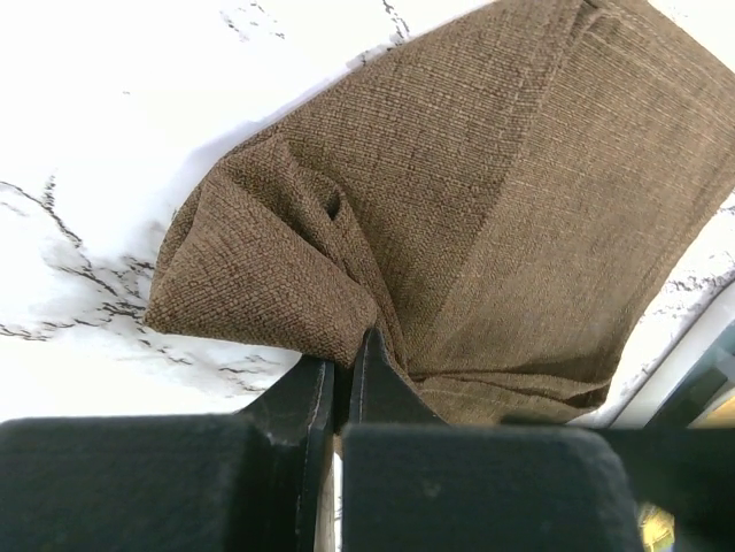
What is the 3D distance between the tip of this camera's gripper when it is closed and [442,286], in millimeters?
41

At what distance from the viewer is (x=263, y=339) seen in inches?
4.54

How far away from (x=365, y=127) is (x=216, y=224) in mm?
50

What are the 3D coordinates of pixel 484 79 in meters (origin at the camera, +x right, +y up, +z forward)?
(0.034, 0.061, 0.135)

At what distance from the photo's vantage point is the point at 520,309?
202mm

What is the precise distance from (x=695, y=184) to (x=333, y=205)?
0.608 ft

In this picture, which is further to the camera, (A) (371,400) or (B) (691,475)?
(B) (691,475)

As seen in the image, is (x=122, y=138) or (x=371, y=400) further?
(x=122, y=138)

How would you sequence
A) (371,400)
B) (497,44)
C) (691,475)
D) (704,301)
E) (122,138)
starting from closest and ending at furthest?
(371,400) → (122,138) → (497,44) → (691,475) → (704,301)

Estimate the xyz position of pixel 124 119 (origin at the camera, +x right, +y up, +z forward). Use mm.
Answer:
(-59, 39, 106)

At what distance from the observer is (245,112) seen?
4.58 inches

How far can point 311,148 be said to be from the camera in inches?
4.93

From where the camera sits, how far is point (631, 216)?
0.673 ft

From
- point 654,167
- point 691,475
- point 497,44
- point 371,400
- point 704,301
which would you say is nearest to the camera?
point 371,400

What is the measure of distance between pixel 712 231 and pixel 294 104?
24.6cm

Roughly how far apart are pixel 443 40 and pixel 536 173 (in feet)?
0.208

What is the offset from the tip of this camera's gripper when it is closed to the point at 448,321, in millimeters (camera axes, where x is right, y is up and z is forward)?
(37, 3, 29)

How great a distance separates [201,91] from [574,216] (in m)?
0.152

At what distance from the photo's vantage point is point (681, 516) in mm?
174

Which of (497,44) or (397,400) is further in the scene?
(497,44)

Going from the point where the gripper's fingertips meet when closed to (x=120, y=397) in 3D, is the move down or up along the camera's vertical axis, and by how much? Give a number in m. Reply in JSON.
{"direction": "down", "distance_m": 0.019}

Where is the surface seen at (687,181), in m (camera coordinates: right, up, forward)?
(0.149, 0.047, 0.209)

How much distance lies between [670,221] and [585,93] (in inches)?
3.92

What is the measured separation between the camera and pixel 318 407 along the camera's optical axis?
8.3cm

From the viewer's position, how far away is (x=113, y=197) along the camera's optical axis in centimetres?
11.4

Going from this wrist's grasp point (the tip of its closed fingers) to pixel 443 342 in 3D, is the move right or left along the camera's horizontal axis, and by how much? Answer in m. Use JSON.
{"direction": "right", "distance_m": 0.037}

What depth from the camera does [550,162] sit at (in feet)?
0.550
